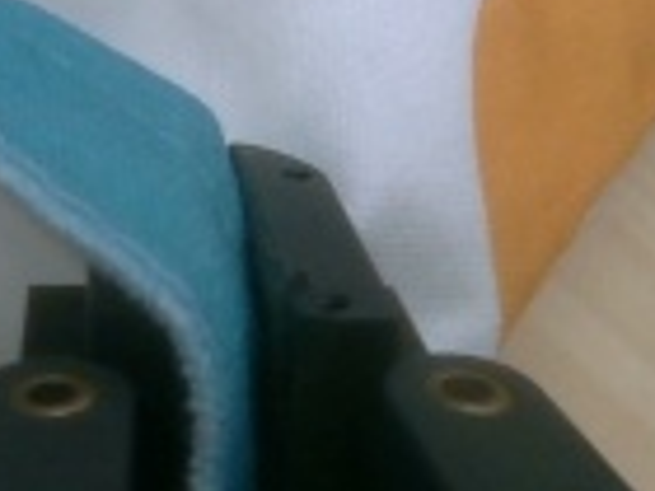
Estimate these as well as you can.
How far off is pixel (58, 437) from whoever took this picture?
Pixel (58, 437) sits about 6.6 centimeters away.
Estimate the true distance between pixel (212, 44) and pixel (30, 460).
12.1 centimeters
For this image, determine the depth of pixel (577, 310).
Somewhere near 19.0 centimeters.
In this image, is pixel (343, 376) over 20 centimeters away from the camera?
No
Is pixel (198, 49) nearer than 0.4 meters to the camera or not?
Yes
